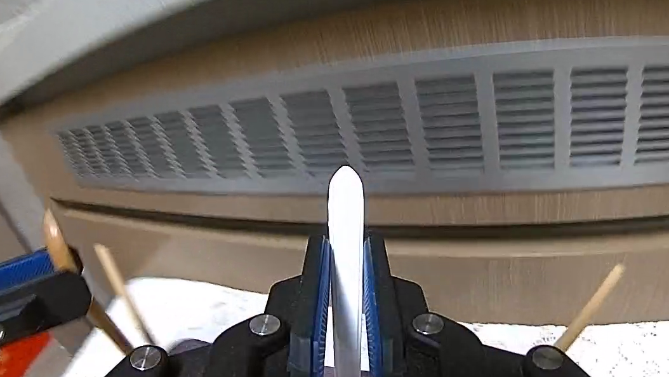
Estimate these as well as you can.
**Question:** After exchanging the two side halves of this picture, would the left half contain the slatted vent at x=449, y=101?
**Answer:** Yes.

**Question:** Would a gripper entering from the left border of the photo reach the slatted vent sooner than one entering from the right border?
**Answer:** No.

